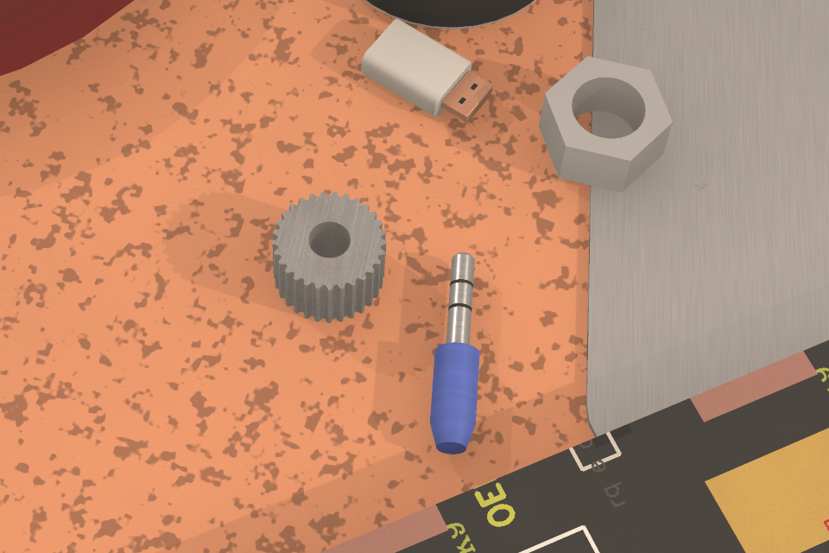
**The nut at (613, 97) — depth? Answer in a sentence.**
I'd say 537 mm.

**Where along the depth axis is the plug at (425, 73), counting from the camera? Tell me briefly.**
Depth: 538 mm.

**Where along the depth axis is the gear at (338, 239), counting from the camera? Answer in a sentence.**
That's 509 mm.

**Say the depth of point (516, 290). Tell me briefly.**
515 mm.

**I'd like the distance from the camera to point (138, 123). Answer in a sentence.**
The depth is 537 mm.

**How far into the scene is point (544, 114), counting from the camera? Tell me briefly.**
Roughly 531 mm from the viewpoint.

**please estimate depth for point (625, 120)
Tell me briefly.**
Close to 542 mm.

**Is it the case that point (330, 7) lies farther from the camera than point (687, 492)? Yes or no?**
yes

